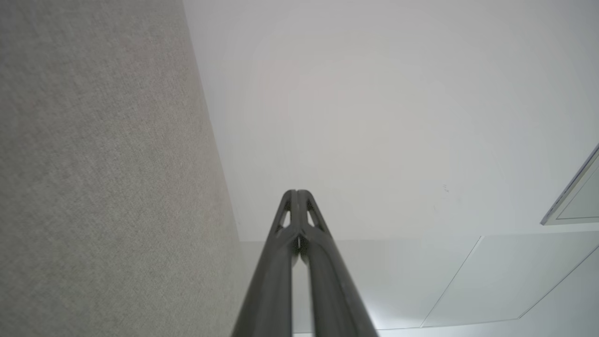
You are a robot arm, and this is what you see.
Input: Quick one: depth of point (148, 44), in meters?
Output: about 0.223 meters
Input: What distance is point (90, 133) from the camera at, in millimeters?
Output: about 155 millimeters
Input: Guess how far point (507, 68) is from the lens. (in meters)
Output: about 0.437 meters
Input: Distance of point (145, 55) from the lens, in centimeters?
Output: about 21.7 centimeters
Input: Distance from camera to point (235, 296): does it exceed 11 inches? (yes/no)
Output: yes
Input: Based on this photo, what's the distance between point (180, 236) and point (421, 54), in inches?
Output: about 20.2 inches
